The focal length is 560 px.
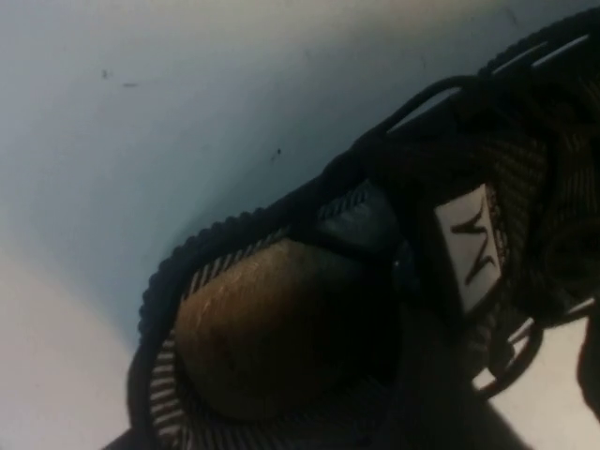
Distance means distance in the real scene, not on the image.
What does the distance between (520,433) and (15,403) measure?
8.85 inches

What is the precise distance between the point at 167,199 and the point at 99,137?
40mm

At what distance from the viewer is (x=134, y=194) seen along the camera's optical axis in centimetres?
24.9

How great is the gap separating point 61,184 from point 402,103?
0.153 meters

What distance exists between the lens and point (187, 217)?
9.78 inches

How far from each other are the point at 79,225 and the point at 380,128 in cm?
13.8

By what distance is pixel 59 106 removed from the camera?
24.8 centimetres

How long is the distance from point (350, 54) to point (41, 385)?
7.88 inches

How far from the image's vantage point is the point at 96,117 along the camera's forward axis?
248 mm

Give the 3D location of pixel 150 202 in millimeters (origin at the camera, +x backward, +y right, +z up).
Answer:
(-249, -62, 13)

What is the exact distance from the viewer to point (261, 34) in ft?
0.805

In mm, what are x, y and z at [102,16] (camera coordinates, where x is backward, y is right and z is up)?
(-247, -82, 93)

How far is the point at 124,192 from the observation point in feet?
0.817

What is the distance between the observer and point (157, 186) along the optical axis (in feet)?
0.815

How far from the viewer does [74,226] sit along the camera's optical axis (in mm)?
250

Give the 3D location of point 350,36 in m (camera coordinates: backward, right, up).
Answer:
(-0.244, 0.025, 0.084)

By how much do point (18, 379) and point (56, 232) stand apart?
0.068 metres

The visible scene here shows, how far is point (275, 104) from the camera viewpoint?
24.6cm
